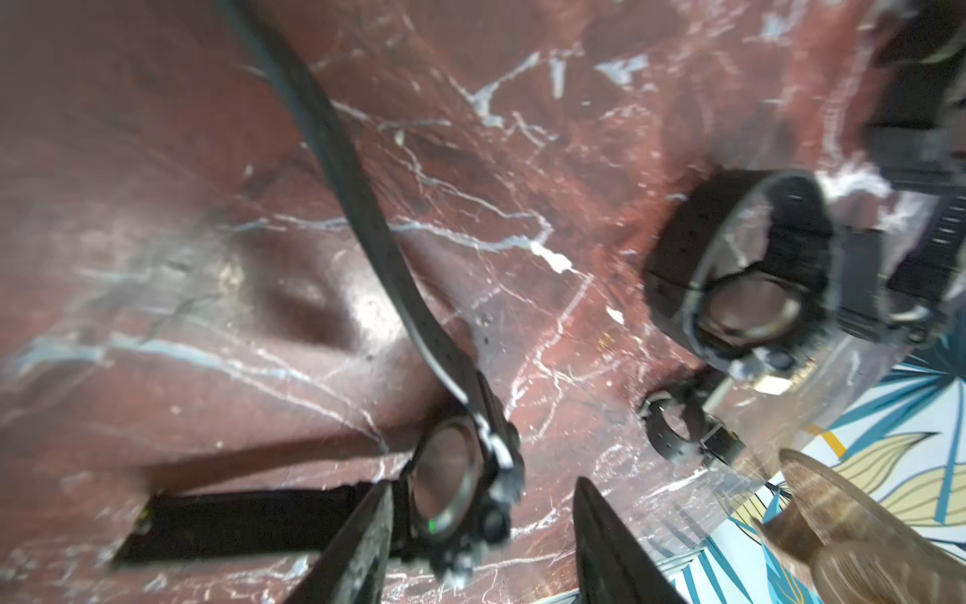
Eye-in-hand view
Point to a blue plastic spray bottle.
Blue plastic spray bottle not visible
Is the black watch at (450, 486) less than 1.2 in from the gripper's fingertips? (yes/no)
Yes
